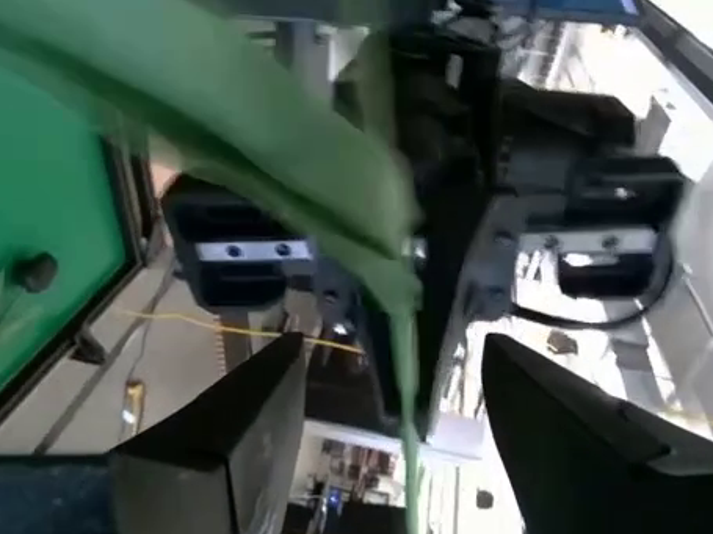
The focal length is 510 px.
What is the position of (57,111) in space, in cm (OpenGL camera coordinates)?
(-33.7, 17.4, -55.7)

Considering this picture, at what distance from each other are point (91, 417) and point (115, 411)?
0.22 meters

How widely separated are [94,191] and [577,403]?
0.69 metres

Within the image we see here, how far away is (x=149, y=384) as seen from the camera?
2.85 m

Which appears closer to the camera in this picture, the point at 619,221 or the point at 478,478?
the point at 619,221

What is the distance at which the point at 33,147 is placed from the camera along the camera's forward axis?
53.1 centimetres

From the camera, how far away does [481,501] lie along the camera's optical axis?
13.836ft

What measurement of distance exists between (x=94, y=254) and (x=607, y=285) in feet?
2.15

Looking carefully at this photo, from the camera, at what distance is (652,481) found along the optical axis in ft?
0.18

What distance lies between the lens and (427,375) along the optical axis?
15.2 centimetres

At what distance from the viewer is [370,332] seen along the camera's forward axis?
0.16 metres

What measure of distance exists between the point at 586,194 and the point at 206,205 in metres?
0.14

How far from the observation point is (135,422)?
2742 mm

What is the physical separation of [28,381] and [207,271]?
0.50m

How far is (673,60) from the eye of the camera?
9.352ft

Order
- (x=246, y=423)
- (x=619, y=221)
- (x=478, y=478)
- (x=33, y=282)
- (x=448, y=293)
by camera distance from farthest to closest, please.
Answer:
(x=478, y=478)
(x=33, y=282)
(x=619, y=221)
(x=448, y=293)
(x=246, y=423)

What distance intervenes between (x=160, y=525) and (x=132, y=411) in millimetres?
2982

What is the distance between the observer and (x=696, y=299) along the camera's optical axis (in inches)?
132.10

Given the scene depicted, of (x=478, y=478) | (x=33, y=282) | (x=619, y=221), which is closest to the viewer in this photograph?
(x=619, y=221)

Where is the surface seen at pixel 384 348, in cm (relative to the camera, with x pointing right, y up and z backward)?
(0.9, -2.5, -15.8)

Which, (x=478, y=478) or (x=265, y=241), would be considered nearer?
(x=265, y=241)

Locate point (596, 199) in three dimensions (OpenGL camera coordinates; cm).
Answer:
(8.9, 2.5, -18.9)

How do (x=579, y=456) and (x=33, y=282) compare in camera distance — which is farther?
(x=33, y=282)
